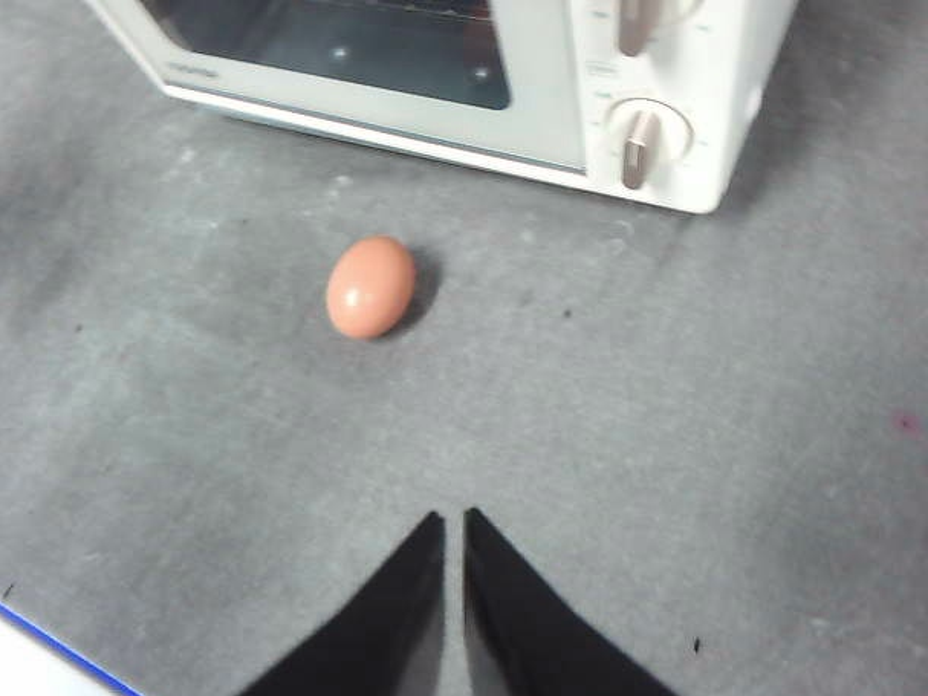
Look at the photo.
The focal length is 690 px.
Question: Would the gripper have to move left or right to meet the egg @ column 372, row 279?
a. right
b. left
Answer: b

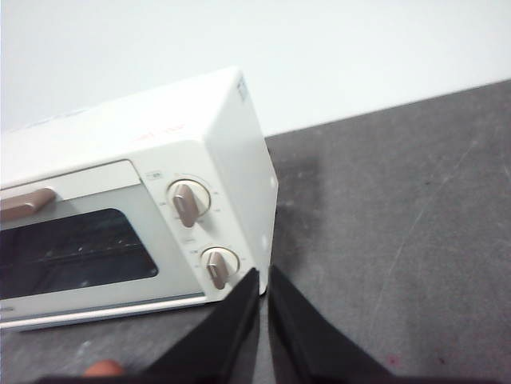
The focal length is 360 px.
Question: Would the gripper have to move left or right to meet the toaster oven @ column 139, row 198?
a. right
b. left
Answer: b

